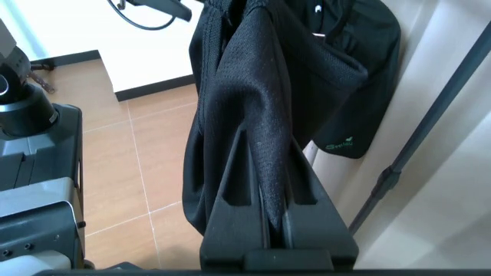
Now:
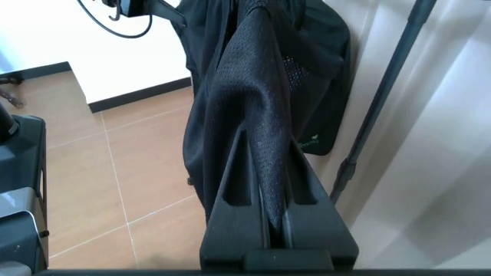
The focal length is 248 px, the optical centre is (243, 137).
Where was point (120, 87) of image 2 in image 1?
[146, 77]
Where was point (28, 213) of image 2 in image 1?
[67, 203]
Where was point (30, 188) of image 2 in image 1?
[69, 179]
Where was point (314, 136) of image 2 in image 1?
[349, 138]
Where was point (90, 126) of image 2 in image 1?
[116, 114]
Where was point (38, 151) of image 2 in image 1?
[76, 141]
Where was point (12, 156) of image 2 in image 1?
[52, 144]
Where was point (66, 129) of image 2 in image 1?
[93, 116]
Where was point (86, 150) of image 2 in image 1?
[112, 138]
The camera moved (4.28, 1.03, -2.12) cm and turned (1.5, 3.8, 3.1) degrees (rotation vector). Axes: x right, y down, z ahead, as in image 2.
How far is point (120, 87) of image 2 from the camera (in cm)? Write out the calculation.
In image 1: (146, 77)
Lens distortion: small
Corrected for the turn = (146, 77) rotated by (-1.5, -3.8, -3.1) degrees = (124, 88)
Disparity in x = 124 - 120 = 4 px, too small to triangulate
Depth ≈ 186.9 cm
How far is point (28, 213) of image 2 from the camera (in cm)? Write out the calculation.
In image 1: (67, 203)
Lens distortion: small
Corrected for the turn = (67, 203) rotated by (-1.5, -3.8, -3.1) degrees = (44, 224)
Disparity in x = 44 - 28 = 16 px
Pixels from centre = 44 - 243 = -199 px
Depth = (focal length · move right - pixels from centre · move ahead) / disparity = (248 · 4.28 - (-199) · (-2.12)) / 16 = (1061.44 - 421.88) / 16 = 639.56 / 16 = 40.0 cm
